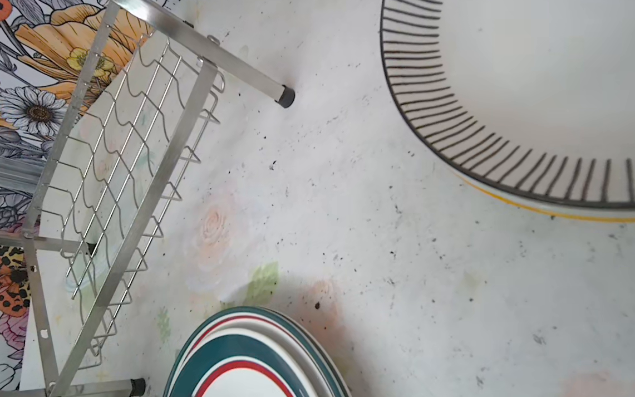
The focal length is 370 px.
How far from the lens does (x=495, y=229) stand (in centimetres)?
19.9

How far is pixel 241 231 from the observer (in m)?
0.327

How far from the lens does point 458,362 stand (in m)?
0.196

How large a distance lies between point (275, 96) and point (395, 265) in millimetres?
166

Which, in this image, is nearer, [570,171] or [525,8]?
[570,171]

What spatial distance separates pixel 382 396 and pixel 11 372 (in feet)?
2.523

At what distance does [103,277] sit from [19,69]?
1.133ft

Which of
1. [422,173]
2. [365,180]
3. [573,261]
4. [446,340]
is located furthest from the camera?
[365,180]

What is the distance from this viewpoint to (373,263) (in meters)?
0.239

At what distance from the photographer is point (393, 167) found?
0.246 meters

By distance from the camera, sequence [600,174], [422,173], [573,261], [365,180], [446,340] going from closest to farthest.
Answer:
[600,174]
[573,261]
[446,340]
[422,173]
[365,180]

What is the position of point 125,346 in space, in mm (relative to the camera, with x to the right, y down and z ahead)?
(-218, 157, 412)

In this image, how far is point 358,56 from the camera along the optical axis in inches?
11.28

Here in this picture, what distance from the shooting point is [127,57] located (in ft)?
1.920

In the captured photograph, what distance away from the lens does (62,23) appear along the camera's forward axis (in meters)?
0.520

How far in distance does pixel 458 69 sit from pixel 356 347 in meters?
0.161

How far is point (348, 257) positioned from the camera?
0.825 ft

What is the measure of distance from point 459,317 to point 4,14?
0.644 meters

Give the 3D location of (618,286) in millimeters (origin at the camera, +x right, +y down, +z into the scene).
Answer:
(129, 36, 164)

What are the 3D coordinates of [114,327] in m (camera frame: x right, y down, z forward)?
(-0.244, 0.145, 0.436)

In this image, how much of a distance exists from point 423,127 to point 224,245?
0.223 m

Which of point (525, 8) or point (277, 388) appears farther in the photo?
point (277, 388)

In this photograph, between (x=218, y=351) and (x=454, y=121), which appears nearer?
(x=454, y=121)
